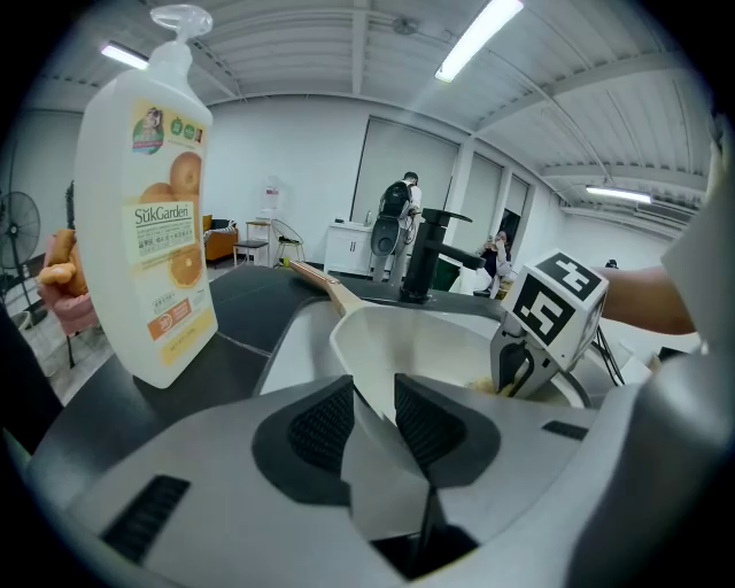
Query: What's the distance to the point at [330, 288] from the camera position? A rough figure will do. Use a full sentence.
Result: The range from the camera to the point at [330, 288] is 0.3 m.
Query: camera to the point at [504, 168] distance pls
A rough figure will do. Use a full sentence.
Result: The distance between the lens and the point at [504, 168] is 2.4 m.
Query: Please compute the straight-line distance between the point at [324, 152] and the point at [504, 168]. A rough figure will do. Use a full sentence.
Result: In the real scene, the point at [324, 152] and the point at [504, 168] are separated by 3.2 m, point to point.
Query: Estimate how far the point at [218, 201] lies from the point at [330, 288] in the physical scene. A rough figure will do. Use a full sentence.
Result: The actual distance between the point at [330, 288] and the point at [218, 201] is close to 3.3 m.
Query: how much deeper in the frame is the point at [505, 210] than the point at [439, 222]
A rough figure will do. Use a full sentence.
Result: The offset in depth of the point at [505, 210] relative to the point at [439, 222] is 2.4 m.
